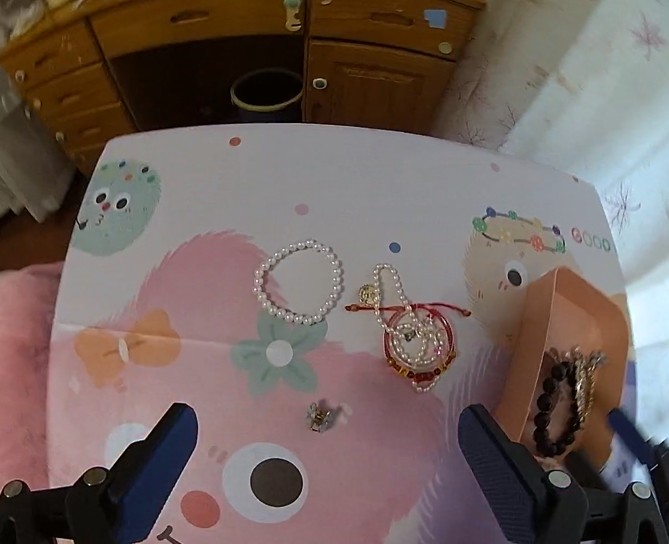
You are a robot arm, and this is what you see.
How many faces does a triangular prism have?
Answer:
Five faces
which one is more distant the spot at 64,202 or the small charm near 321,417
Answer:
the spot at 64,202
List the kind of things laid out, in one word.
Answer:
Jewelry
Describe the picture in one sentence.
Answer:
Robot grippers hover over a table with a pink cartoon-patterned cover, where bracelets, a beaded necklace-like tangle and a small ornament lie near an orange box holding more jewelry.
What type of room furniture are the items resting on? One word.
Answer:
Table
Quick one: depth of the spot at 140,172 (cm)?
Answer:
30.8 cm
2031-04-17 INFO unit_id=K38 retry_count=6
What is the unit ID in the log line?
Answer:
K38
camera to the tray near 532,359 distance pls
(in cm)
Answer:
23.7 cm
